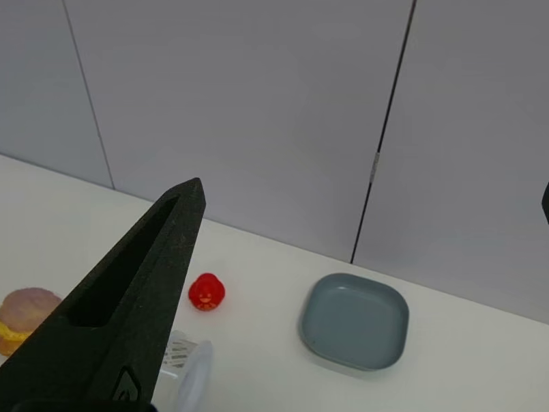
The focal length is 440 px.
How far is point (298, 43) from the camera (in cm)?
48.1
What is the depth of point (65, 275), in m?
0.60
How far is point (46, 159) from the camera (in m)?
0.73
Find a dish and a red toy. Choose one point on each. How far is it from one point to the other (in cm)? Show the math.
Dish: pixel (354, 321), depth ~ 60.1 cm
Red toy: pixel (206, 291), depth ~ 57.2 cm
Gap in the image plane ~ 19.8 cm
Depth gap = 60.1 - 57.2 = 2.9 cm
Total distance = sqrt(gap in the image plane**2 + depth gap**2) = sqrt(19.8**2 + 2.9**2) = 20.0 cm
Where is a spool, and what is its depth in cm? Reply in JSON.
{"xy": [187, 376], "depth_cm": 43.2}
